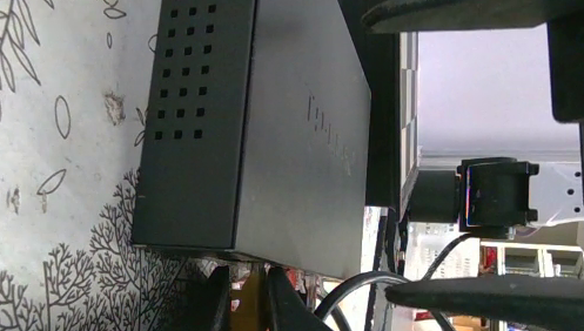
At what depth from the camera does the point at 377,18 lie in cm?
16.6

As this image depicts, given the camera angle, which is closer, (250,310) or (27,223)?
(27,223)

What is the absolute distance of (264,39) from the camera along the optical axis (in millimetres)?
120

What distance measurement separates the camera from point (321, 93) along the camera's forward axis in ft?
0.551

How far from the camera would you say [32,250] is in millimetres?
82

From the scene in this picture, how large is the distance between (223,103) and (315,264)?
0.073 metres

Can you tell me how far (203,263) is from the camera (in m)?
0.142

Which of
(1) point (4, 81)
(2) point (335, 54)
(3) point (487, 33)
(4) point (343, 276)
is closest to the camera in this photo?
(1) point (4, 81)

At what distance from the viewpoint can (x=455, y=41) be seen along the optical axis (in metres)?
0.820

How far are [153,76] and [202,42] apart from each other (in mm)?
14

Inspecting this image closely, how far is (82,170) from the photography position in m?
0.095

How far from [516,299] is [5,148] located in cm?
13.9

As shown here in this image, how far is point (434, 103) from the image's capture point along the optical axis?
2.965 ft

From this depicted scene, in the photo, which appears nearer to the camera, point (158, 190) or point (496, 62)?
point (158, 190)

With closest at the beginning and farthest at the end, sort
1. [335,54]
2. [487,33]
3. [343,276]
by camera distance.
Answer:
1. [335,54]
2. [343,276]
3. [487,33]

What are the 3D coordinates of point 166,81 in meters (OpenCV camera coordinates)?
(-0.029, -0.019, 0.116)

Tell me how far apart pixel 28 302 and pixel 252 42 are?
0.070 meters

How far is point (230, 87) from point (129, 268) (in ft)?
0.150

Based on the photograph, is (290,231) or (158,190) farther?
(290,231)

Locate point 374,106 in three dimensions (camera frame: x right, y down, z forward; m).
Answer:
(0.045, -0.033, 0.292)

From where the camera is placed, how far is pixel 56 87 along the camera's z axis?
89 millimetres

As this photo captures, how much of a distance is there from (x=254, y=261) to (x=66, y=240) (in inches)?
2.05

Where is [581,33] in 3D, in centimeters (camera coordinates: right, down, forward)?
(10.1, -4.6, 18.8)
